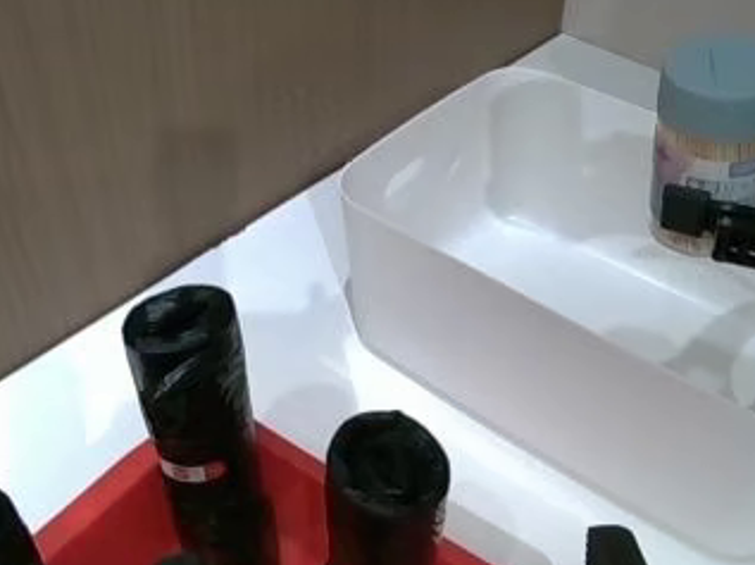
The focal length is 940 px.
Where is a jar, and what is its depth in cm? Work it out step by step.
Pixel: (725, 87)
Opposite edges: (702, 252), (733, 35)
Apparent span = √((733 − 702)² + (252 − 35)²) = 219 px
Physical span ≈ 8.9 cm
Distance = focal length × physical span ÷ apparent span = 940 × 8.9 ÷ 219 = 38.2 cm
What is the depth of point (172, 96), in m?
0.57
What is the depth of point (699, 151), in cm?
37.1
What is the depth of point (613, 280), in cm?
64.0
